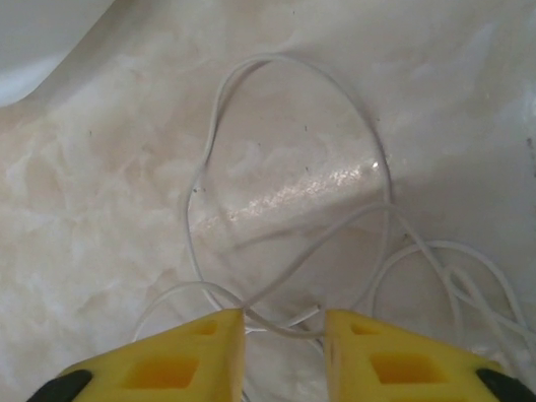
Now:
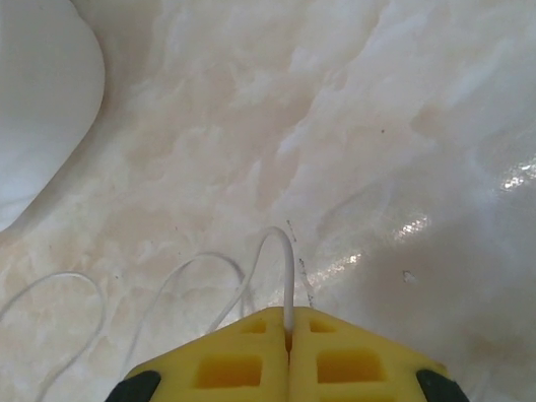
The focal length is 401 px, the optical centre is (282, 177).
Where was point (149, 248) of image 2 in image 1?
[254, 153]
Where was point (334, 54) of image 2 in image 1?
out of view
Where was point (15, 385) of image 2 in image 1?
[47, 303]
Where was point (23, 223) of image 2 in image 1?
[48, 93]
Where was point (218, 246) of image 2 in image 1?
[380, 165]
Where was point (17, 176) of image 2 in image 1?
[43, 9]
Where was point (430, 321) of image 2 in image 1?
out of view
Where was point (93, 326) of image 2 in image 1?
[156, 251]
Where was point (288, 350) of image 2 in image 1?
on the gripper
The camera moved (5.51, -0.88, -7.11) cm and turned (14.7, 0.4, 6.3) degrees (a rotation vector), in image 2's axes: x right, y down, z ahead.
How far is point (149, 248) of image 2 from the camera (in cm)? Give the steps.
Same point in image 1: (254, 153)
Lens distortion: small
Corrected for the turn = (254, 153) rotated by (-14.7, -0.4, -6.3) degrees = (254, 260)
Shift in x = 254 - 149 = 105 px
Pixels from centre = 254 - 282 = -28 px
Depth = (focal length * move right - pixels from centre * move ahead) / shift = (401 * 5.51 - (-28) * (-7.11)) / 105 = (2209.51 - 199.08) / 105 = 2010.43 / 105 = 19.1 cm
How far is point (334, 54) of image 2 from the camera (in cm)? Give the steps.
Same point in image 1: out of view, so can't triangulate
Depth ≈ 16.1 cm
